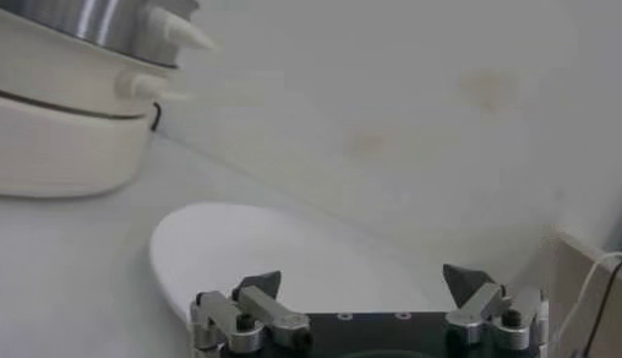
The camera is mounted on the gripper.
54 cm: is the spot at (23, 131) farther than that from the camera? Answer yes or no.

no

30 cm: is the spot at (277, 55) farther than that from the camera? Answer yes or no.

yes

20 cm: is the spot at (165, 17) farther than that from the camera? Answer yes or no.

yes

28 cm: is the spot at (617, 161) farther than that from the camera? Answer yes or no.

yes

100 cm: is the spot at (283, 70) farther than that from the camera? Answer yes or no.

no

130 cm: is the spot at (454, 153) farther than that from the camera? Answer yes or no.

no

